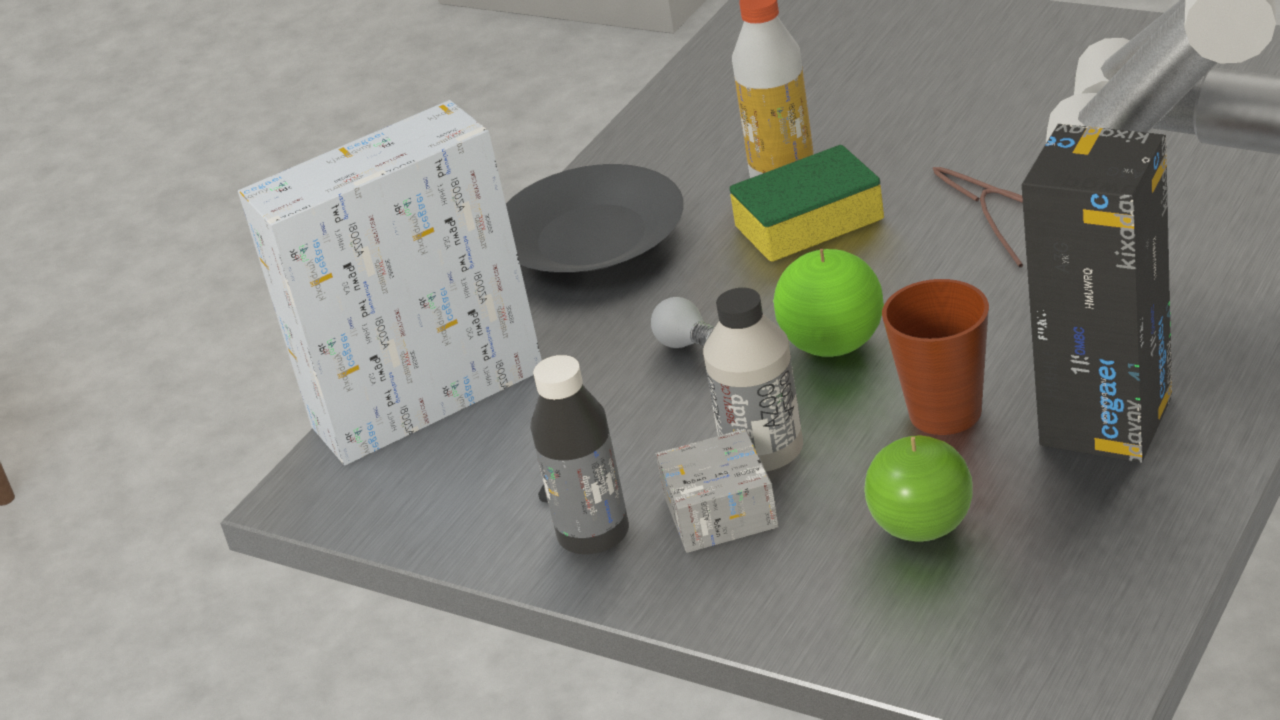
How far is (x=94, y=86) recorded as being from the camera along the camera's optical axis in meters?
4.135

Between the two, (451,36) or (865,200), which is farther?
(451,36)

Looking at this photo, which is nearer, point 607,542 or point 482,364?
point 607,542

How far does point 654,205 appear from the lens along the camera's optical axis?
1831mm

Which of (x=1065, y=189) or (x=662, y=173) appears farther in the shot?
(x=662, y=173)

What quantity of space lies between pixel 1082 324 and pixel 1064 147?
115 millimetres

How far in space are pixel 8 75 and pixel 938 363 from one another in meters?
3.108

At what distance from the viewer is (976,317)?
1538 mm

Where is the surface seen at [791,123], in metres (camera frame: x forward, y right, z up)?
(1.807, 0.122, 0.191)

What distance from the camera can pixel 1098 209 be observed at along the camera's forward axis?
1388 mm

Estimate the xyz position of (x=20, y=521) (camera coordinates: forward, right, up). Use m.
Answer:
(3.101, -0.859, -0.224)

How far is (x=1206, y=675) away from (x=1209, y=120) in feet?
3.580

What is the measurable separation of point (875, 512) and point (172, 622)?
1.631 meters

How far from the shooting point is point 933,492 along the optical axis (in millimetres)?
1427

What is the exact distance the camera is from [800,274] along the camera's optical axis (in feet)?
5.289

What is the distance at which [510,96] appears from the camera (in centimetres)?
385.2

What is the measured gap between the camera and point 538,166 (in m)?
3.649
